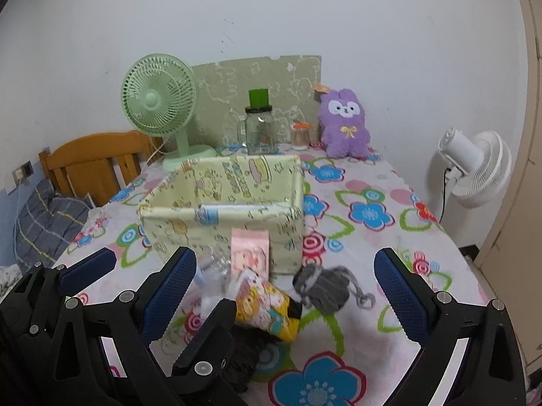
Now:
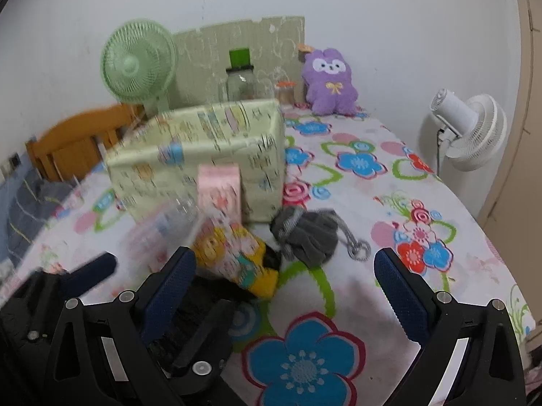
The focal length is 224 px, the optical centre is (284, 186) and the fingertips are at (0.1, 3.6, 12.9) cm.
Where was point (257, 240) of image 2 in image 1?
[282, 294]
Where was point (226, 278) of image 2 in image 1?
[260, 328]
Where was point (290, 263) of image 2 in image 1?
[308, 311]
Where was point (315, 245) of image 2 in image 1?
[330, 299]
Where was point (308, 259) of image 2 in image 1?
[323, 308]
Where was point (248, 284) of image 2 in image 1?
[277, 332]
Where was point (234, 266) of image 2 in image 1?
[266, 318]
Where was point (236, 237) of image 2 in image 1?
[267, 293]
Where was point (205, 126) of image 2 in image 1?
[230, 175]
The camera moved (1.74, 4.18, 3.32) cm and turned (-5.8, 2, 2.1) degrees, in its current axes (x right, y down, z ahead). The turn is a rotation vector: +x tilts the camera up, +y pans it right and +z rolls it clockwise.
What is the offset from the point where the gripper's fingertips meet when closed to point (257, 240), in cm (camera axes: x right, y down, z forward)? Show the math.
Same point in image 1: (282, 294)
Lens distortion: too large to triangulate
Estimated depth ~ 17.8 cm
Right of the camera ~ -2.3 cm
Down from the camera ~ 4.4 cm
Offset = (right, down, depth) - fingertips = (-2.3, 4.4, 17.8) - (0.1, 3.6, 12.9) = (-2.4, 0.8, 4.9) cm
Between the fingers? no
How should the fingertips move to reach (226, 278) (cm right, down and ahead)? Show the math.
Same point in image 1: (260, 328)
Lens distortion: large, but it has little effect on this depth
Corrected for the turn = (260, 328) rotated by (5.8, -2, -2.1) degrees = (258, 299)
Parallax in x = 258 - 226 = 32 px
Pixels from centre = 258 - 284 = -26 px
Depth = (focal length * move right - pixels from centre * move ahead) / parallax = (224 * 1.74 - (-26) * 3.32) / 32 = (389.76 - (-86.32)) / 32 = 476.08 / 32 = 14.9 cm
Right of the camera ~ -4.3 cm
Down from the camera ~ 6.6 cm
Offset = (right, down, depth) - fingertips = (-4.3, 6.6, 14.9) - (0.1, 3.6, 12.9) = (-4.4, 3.0, 2.0) cm
Between the fingers? no
